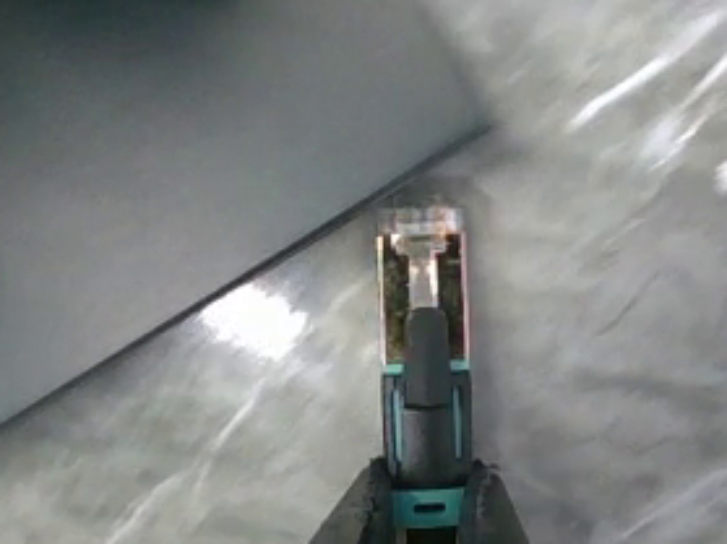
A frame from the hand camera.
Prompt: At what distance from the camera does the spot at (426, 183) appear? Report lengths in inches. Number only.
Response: 5.6

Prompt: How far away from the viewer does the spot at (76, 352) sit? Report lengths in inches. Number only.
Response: 5.8

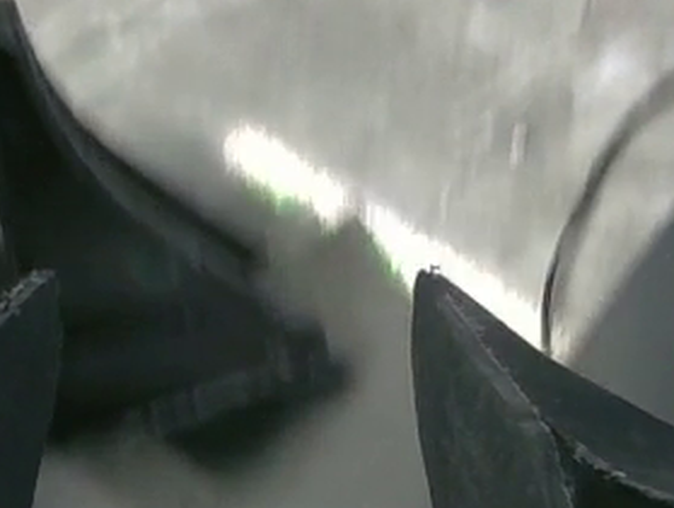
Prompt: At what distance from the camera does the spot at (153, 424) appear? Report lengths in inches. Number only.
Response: 9.1

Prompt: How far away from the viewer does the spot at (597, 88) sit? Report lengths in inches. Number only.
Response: 11.9

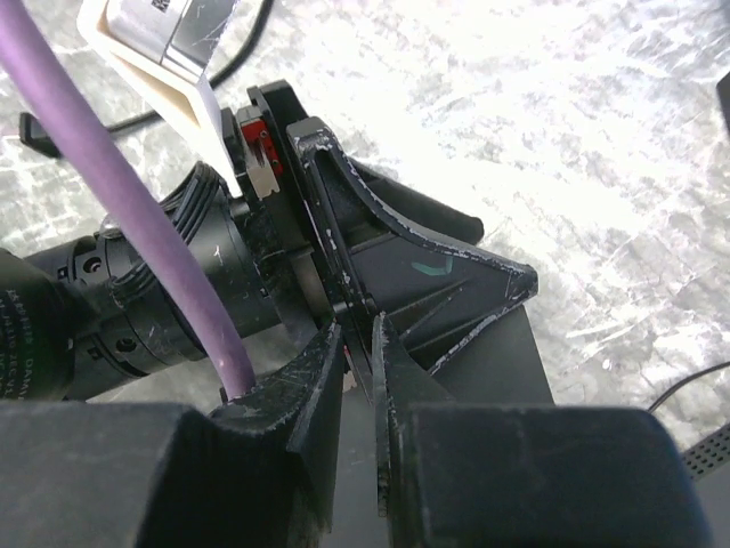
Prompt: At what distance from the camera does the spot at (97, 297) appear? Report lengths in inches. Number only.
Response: 5.7

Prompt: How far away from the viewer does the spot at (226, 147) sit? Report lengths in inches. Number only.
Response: 5.2

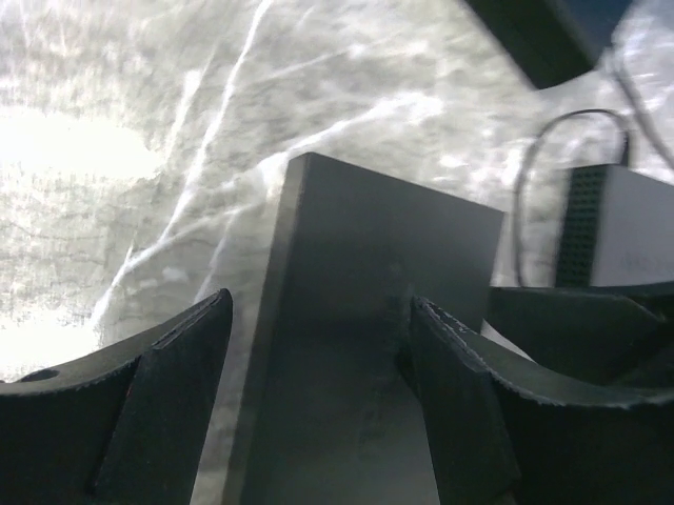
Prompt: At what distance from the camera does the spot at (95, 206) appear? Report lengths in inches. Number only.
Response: 5.7

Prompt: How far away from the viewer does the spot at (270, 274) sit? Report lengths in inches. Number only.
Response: 6.5

